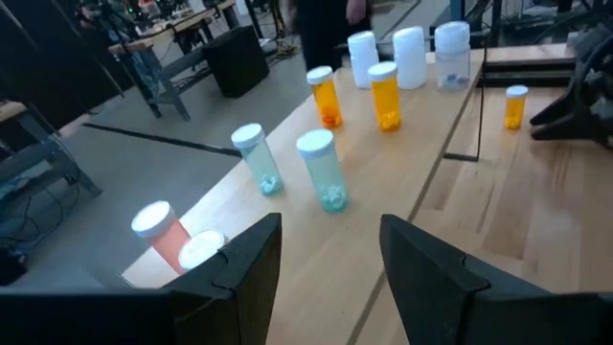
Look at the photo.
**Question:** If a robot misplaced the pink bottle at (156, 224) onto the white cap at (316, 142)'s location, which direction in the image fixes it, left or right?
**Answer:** Left.

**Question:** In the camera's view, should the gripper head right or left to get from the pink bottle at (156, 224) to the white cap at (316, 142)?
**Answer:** Right.

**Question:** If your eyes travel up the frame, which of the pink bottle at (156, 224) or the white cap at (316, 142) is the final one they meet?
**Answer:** The white cap.

